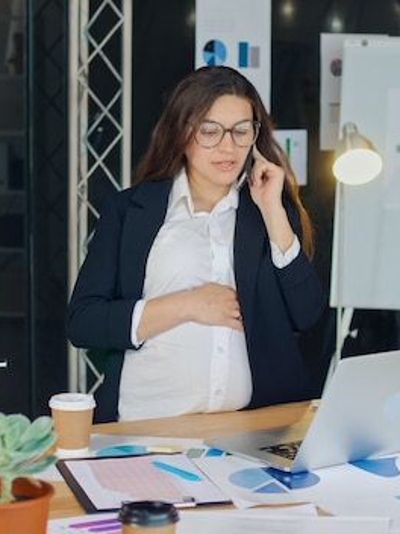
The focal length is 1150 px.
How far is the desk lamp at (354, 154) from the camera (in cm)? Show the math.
Edges: (352, 122), (352, 185)
Physical size across the view ≈ 13.9 cm
Apparent size = 185 - 122 = 63 px
Distance = focal length × physical size / apparent size = 1150 × 13.9 / 63 = 253.7 cm
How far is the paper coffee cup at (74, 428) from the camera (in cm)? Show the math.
Edges: (72, 392), (72, 456)
Physical size across the view ≈ 10.6 cm
Apparent size = 456 - 392 = 64 px
Distance = focal length × physical size / apparent size = 1150 × 10.6 / 64 = 190.5 cm
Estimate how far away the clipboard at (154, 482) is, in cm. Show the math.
Edges: (57, 463), (231, 501)
Physical size across the view ≈ 27.3 cm
Apparent size = √((231 - 57)² + (501 - 463)²) = 178 px
Distance = focal length × physical size / apparent size = 1150 × 27.3 / 178 = 176.4 cm
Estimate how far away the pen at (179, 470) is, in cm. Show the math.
Edges: (152, 462), (200, 480)
Physical size across the view ≈ 8.2 cm
Apparent size = √((200 - 152)² + (480 - 462)²) = 51 px
Distance = focal length × physical size / apparent size = 1150 × 8.2 / 51 = 184.9 cm
